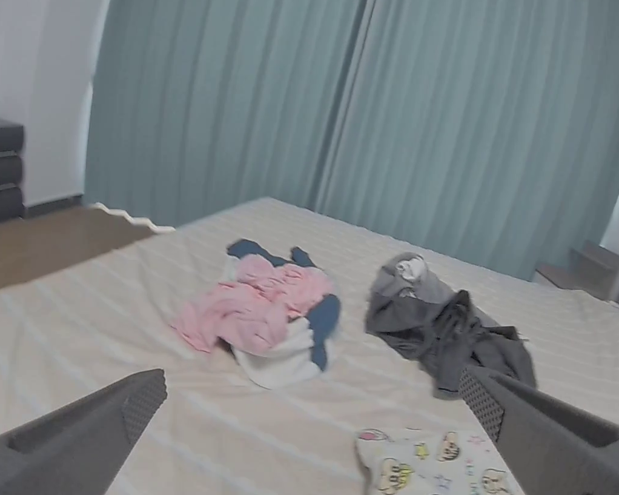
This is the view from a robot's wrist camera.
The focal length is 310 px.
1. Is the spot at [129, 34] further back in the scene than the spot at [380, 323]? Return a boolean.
True
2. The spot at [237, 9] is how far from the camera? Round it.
1.4 m
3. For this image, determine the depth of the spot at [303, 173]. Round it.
1.6 m
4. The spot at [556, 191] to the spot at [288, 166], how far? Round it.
1.5 m
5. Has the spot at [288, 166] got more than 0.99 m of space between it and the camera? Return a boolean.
True
